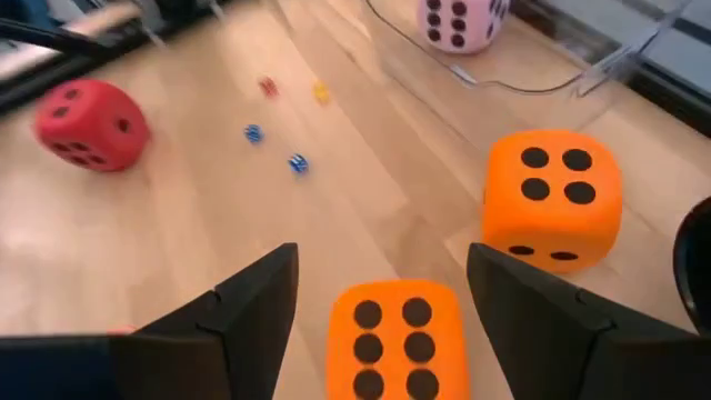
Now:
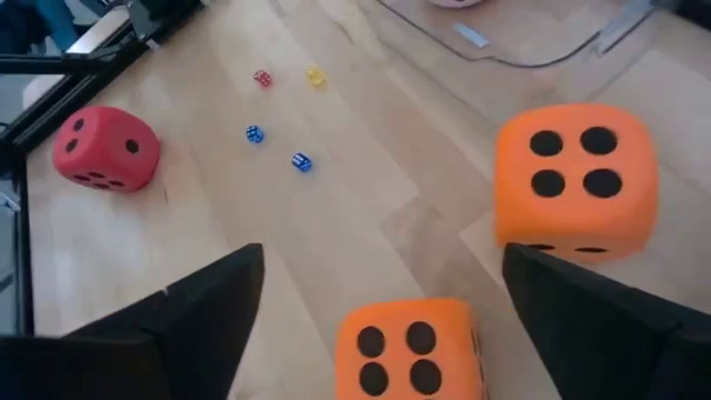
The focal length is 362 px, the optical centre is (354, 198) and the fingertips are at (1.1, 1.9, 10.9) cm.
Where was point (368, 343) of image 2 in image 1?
[364, 316]
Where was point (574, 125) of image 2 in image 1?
[558, 145]
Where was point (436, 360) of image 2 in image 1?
[430, 332]
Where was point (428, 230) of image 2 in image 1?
[414, 236]
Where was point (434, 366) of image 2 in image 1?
[429, 337]
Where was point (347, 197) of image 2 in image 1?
[340, 199]
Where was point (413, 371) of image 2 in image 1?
[408, 342]
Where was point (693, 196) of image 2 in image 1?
[641, 226]
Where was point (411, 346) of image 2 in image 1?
[407, 319]
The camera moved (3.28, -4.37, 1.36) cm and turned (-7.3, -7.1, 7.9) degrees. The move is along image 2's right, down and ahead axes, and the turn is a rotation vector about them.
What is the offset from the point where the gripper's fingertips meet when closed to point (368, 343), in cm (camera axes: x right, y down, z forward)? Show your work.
In image 1: (364, 316)
Lens distortion: small
Without the rotation = (364, 316) rotated by (7.3, 7.1, -7.9) degrees = (421, 263)
Disparity in y = 263 - 343 = -80 px
Pixels from centre = 263 - 198 = 65 px
Depth = (focal length * move down - pixels from centre * move ahead) / disparity = (362 * (-4.37) - 65 * 1.36) / (-80) = (-1581.94 - 88.4) / (-80) = -1670.34 / (-80) = 20.9 cm
Right of the camera = (x - centre x) * depth / focal length = (368 - 354) * 20.9 / 362 = 0.8 cm
Down from the camera = (y - centre y) * depth / focal length = (343 - 198) * 20.9 / 362 = 8.4 cm
Offset = (right, down, depth) - fingertips = (0.8, 8.4, 20.9) - (1.1, 1.9, 10.9) = (-0.3, 6.5, 10.0) cm
Is that point where the fingertips would close? no
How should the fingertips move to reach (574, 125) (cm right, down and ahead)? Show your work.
In image 1: (558, 145)
Lens distortion: small
Without the rotation = (558, 145) rotated by (7.3, 7.1, -7.9) degrees = (616, 56)
Disparity in y = 56 - 125 = -69 px
Pixels from centre = 56 - 198 = -142 px
Depth = (focal length * move down - pixels from centre * move ahead) / disparity = (362 * (-4.37) - (-142) * 1.36) / (-69) = (-1581.94 - (-193.12)) / (-69) = -1388.82 / (-69) = 20.1 cm
Right of the camera ≈ 12.4 cm
Down from the camera ≈ -4.1 cm
Offset = (right, down, depth) - fingertips = (12.4, -4.1, 20.1) - (1.1, 1.9, 10.9) = (11.3, -6.0, 9.2) cm
Is that point where the fingertips would close? no
